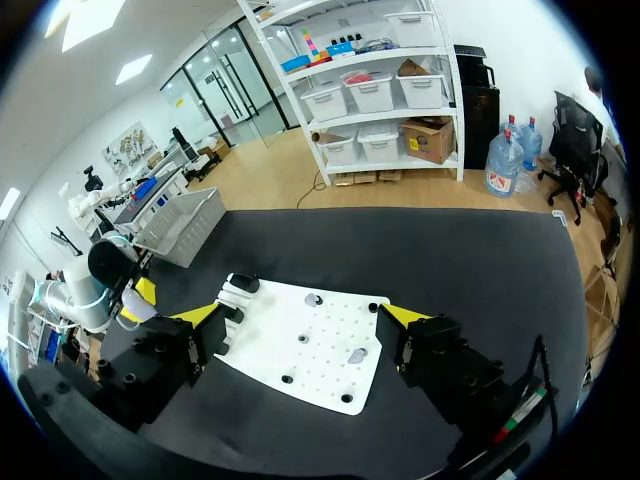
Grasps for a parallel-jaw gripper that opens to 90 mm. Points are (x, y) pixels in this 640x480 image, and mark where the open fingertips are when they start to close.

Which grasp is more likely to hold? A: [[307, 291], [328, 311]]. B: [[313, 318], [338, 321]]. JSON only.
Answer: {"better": "A", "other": "misses"}

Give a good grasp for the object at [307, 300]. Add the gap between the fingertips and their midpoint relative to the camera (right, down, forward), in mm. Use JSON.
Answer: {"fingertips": [[308, 291], [321, 316]], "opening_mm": 46, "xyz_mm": [10, 98, 283]}

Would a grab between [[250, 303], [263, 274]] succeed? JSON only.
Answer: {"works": true}

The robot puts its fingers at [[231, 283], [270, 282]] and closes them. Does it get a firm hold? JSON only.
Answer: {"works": true}

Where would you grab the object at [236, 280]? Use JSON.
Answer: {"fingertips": [[238, 302], [257, 270]]}

